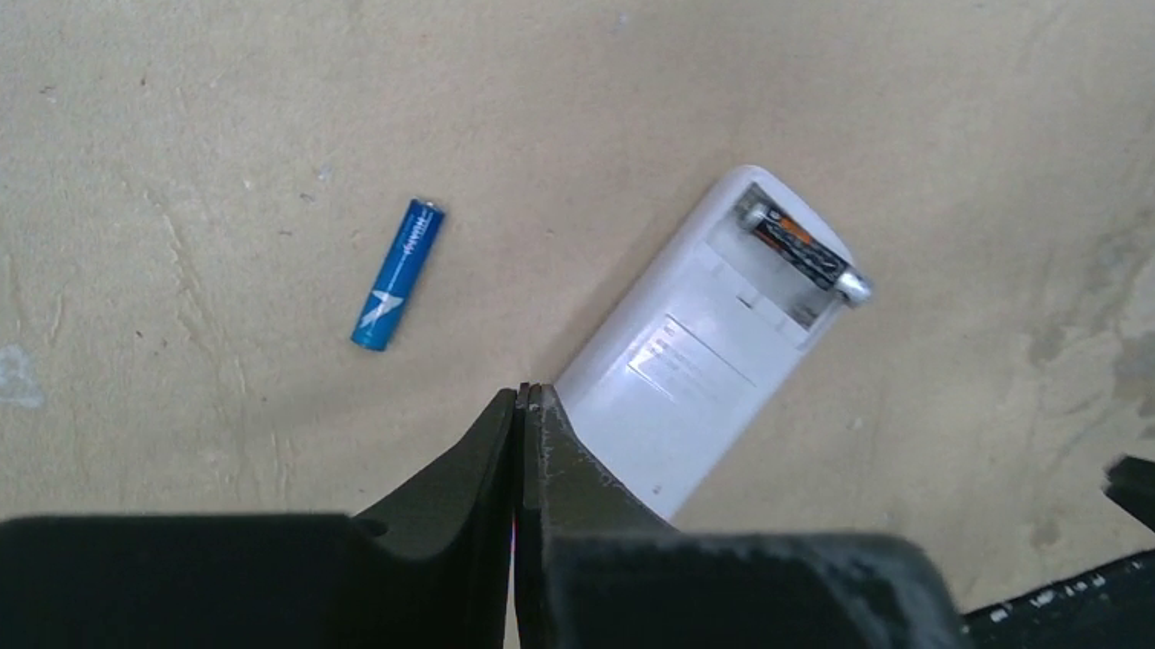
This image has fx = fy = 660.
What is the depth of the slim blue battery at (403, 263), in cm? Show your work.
True span ≈ 4.2 cm
Edge pixels: (366, 348), (430, 204)
Span in the image = √((430 - 366)² + (348 - 204)²) = 158 px
Distance from the camera = focal length × true span / span in the image = 660 × 4.2 / 158 = 17.5 cm
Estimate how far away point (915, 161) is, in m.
0.210
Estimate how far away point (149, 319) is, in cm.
17.4
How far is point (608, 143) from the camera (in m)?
0.189
